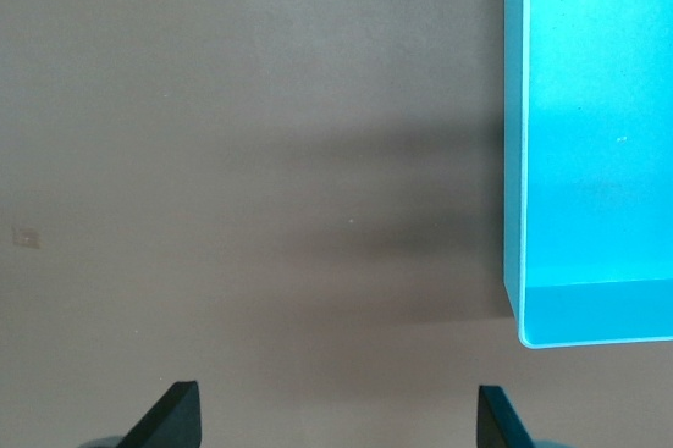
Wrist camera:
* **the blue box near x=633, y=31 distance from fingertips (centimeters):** 42.9
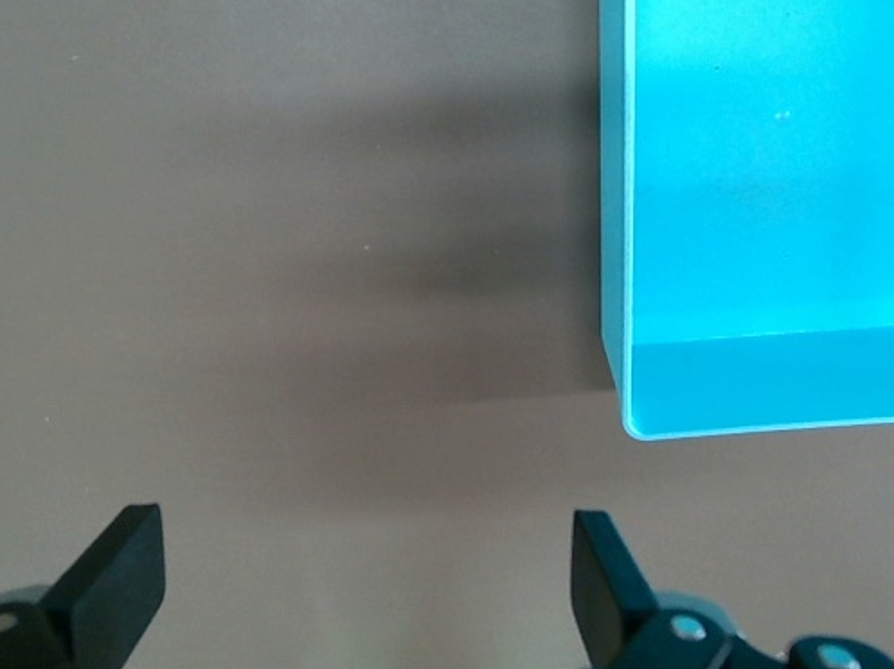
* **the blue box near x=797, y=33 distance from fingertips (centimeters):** 40.2
